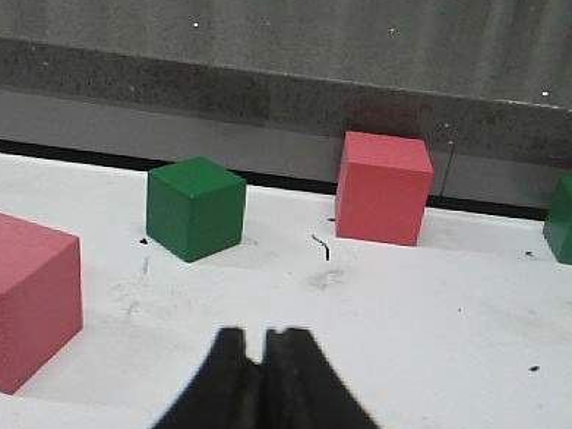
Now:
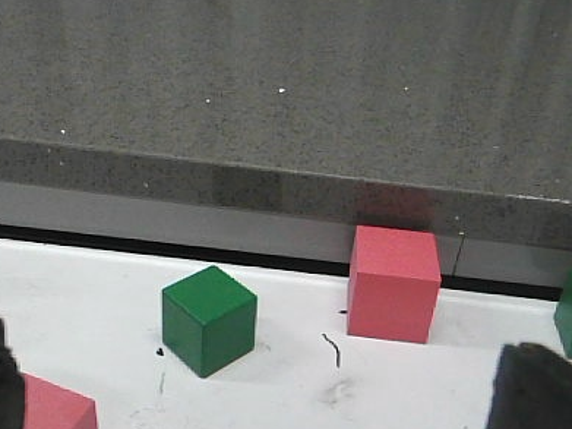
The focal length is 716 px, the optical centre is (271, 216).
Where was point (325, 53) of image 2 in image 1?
[311, 5]
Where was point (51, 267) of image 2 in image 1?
[29, 172]
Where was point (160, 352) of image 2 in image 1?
[143, 241]
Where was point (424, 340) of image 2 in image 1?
[414, 243]
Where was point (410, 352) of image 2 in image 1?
[400, 251]
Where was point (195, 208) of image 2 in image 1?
[181, 117]
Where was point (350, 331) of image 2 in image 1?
[339, 233]
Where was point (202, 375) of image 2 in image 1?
[188, 260]
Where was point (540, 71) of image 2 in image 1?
[520, 28]
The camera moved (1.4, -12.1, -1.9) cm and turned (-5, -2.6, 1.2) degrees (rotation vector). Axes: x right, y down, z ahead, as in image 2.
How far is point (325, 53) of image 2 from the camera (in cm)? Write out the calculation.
In image 1: (311, 5)
Lens distortion: small
Without the rotation = (311, 5) rotated by (5, 2.6, -1.2) degrees = (340, -67)
Shift in y = -67 - 53 = -120 px
Pixels from centre = -67 - 216 = -283 px
Depth = (focal length * move down - pixels from centre * move ahead) / shift = (716 * (-12.1) - (-283) * (-1.9)) / (-120) = (-8663.6 - 537.7) / (-120) = -9201.3 / (-120) = 76.7 cm
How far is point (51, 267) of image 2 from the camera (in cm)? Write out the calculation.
In image 1: (29, 172)
Lens distortion: small
Without the rotation = (29, 172) rotated by (5, 2.6, -1.2) degrees = (61, 115)
Shift in y = 115 - 267 = -152 px
Pixels from centre = 115 - 216 = -101 px
Depth = (focal length * move down - pixels from centre * move ahead) / shift = (716 * (-12.1) - (-101) * (-1.9)) / (-152) = (-8663.6 - 191.9) / (-152) = -8855.5 / (-152) = 58.3 cm
